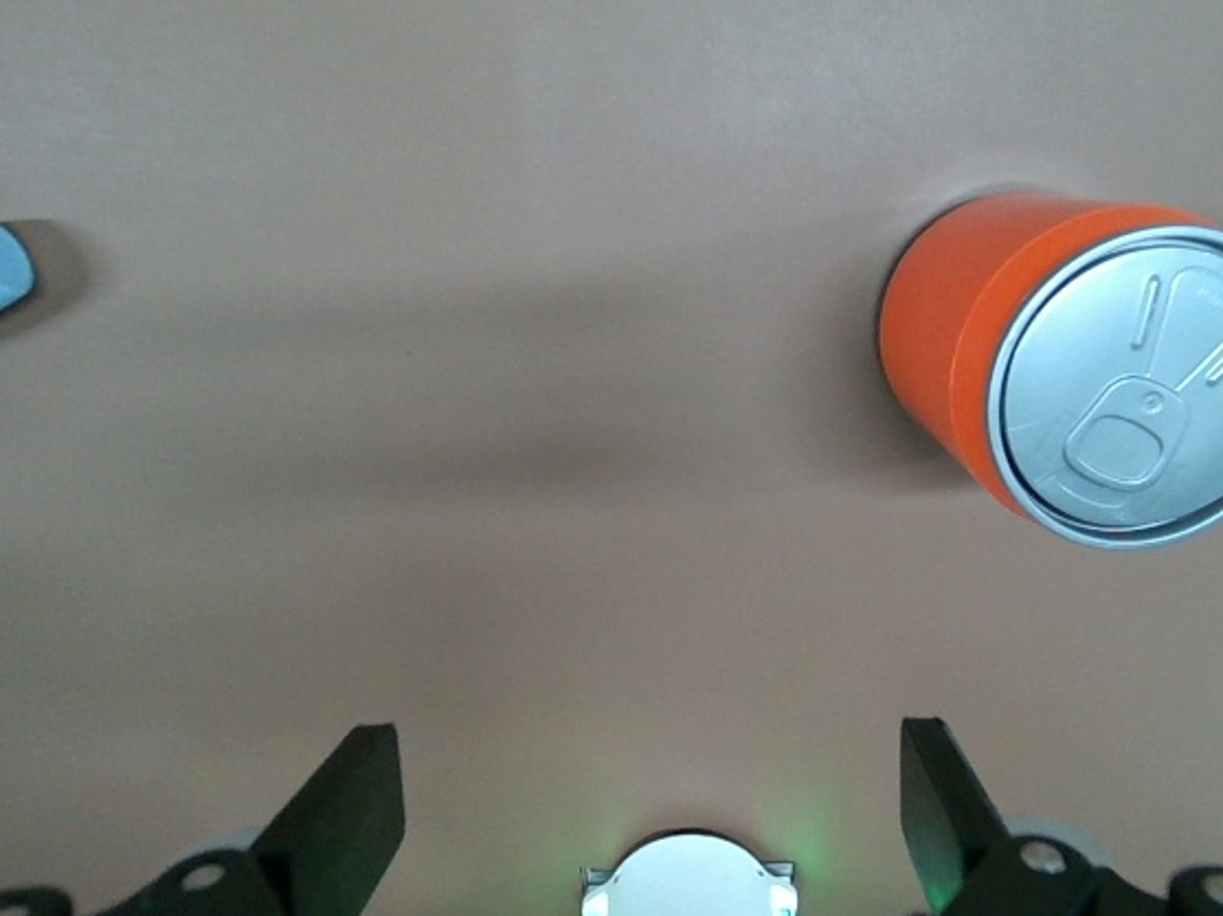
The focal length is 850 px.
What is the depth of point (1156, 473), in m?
0.431
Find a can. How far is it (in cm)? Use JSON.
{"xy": [1109, 359], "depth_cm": 41.3}
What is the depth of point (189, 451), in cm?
62.0
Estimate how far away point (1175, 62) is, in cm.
55.9
